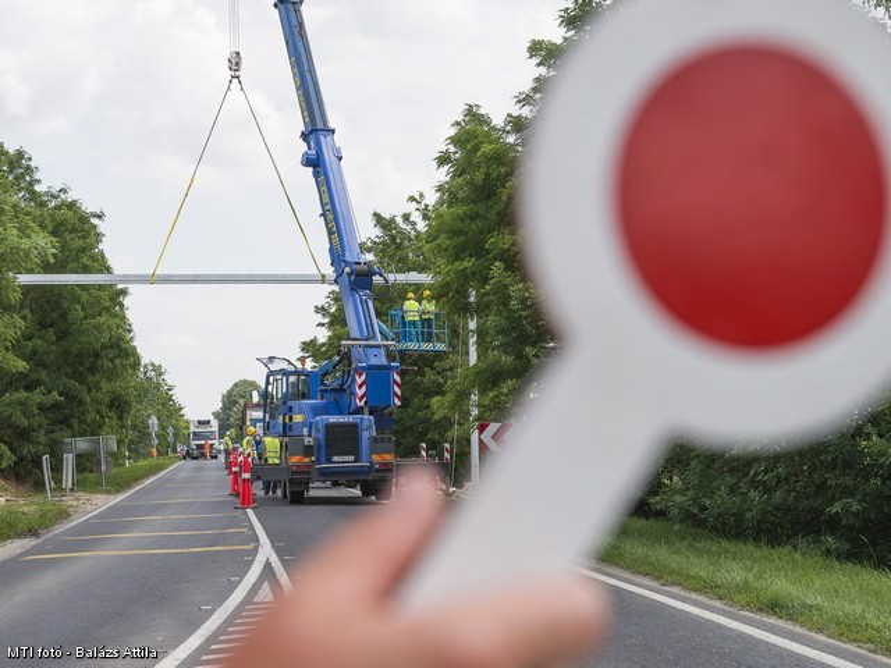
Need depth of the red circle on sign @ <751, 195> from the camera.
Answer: 24.0 in.
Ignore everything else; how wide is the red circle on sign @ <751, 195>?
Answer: 4.5 in.
